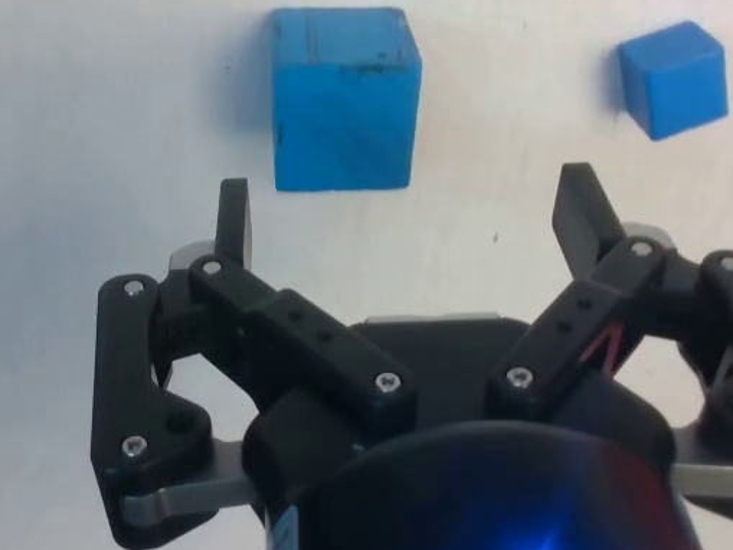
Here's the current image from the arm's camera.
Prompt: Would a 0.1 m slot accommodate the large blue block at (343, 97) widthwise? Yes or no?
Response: Yes

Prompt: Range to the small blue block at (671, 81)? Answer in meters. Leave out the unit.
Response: 0.326

